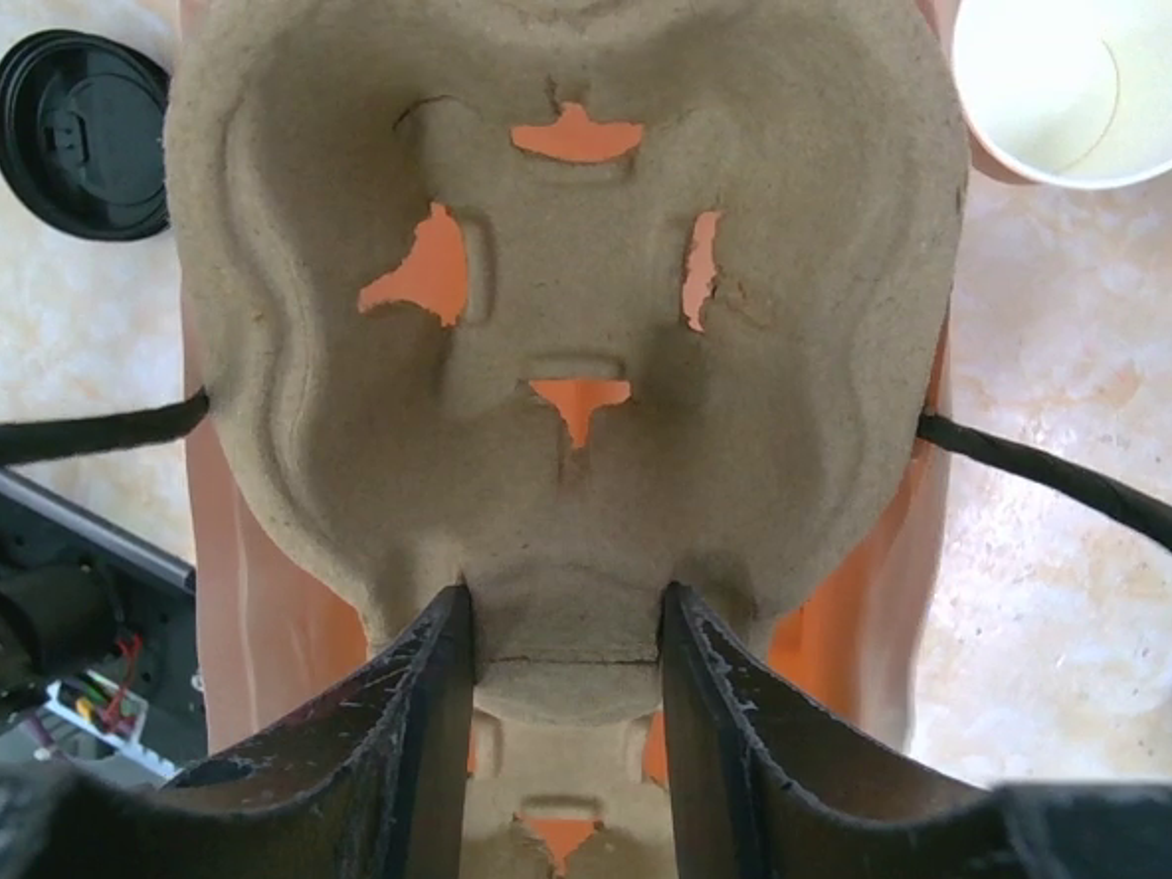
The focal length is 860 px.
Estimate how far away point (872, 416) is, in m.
0.121
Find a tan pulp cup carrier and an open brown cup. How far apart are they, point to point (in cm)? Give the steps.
Tan pulp cup carrier: pixel (569, 297), depth ≈ 14.8 cm
Open brown cup: pixel (1117, 80), depth ≈ 32.8 cm
Offset across the image ≈ 24.1 cm
Depth offset = 32.8 − 14.8 = 18.0 cm
Straight-line distance = √(offset across the image² + depth offset²) = √(24.1² + 18.0²) = 30.1 cm
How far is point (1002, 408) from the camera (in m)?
0.366
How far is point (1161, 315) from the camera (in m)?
0.345
